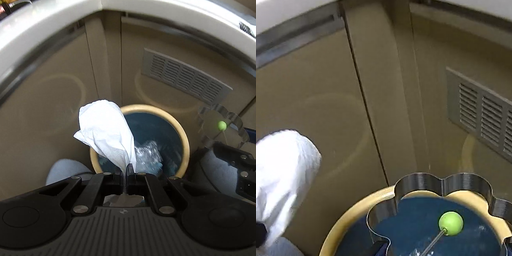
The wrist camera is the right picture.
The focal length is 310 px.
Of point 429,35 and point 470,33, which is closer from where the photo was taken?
point 470,33

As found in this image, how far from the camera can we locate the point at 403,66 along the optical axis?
474 millimetres

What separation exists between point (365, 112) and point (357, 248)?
0.22m

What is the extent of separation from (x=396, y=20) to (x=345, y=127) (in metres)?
0.17

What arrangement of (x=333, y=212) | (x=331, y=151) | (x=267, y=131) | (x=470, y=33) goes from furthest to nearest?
(x=333, y=212)
(x=331, y=151)
(x=267, y=131)
(x=470, y=33)

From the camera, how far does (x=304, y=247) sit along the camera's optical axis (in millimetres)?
538

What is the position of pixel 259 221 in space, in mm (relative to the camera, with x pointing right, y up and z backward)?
(-96, -66, -220)

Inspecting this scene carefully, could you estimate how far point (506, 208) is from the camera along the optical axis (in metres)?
0.15

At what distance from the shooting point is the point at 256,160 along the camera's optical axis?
0.863 feet

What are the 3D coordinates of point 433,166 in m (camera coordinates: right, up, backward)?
(0.087, -0.068, -0.553)

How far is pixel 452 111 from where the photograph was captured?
1.360ft

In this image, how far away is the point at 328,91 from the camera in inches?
17.11

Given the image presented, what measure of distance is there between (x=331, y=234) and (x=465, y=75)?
1.004 feet

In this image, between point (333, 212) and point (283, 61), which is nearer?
point (283, 61)

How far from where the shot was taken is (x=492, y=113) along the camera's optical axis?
0.34 meters

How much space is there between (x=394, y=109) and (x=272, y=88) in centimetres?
20.7

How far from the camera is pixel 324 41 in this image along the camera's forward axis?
15.59 inches

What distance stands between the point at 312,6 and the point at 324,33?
0.149ft

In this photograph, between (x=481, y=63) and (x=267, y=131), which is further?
(x=267, y=131)

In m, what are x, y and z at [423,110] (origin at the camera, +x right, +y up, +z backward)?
(0.059, 0.027, -0.487)

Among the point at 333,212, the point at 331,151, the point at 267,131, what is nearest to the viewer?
the point at 267,131

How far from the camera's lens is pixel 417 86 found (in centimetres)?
46.6

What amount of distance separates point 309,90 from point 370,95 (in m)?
0.10
